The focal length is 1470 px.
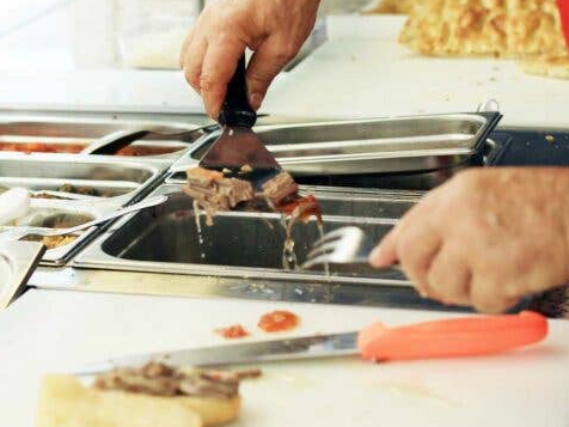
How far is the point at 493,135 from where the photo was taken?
2127mm

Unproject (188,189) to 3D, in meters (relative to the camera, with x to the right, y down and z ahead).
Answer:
(-0.11, -0.03, 1.72)

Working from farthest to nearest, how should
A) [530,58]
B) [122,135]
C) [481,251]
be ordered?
1. [530,58]
2. [122,135]
3. [481,251]

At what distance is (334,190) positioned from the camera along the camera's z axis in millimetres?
1792

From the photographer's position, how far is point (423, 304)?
57.3 inches

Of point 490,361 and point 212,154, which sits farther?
point 212,154

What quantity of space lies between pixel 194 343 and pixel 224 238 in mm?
394

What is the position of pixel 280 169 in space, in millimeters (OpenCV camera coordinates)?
(-5, -52, 1741)

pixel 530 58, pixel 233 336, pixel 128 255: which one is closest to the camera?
pixel 233 336

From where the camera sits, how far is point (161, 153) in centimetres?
211

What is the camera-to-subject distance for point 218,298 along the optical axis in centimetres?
147

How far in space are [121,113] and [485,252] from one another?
1226mm

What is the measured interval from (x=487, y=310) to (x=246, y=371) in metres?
0.24

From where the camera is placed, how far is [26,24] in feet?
9.71

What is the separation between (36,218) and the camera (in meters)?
1.78

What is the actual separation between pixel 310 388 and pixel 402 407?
0.09 metres

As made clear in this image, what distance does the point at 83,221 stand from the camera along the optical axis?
178cm

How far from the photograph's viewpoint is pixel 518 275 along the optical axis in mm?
1136

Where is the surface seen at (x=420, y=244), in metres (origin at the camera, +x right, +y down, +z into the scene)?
(0.11, 0.02, 1.17)

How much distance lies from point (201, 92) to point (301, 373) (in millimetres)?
540

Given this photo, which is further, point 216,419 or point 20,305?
point 20,305

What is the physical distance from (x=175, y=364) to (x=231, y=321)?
151mm

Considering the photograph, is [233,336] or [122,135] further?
[122,135]
